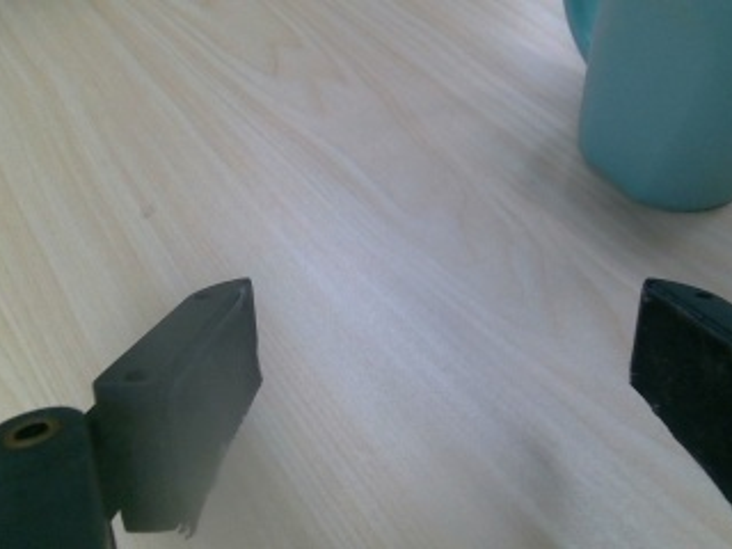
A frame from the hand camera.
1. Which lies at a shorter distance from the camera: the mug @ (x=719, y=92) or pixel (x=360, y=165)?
the mug @ (x=719, y=92)
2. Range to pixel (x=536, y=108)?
21.6 cm
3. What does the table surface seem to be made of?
Light wood or wood laminate
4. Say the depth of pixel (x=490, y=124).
21.5 cm
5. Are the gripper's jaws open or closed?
Open
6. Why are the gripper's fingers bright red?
They aren't red; they're dark grey or black.
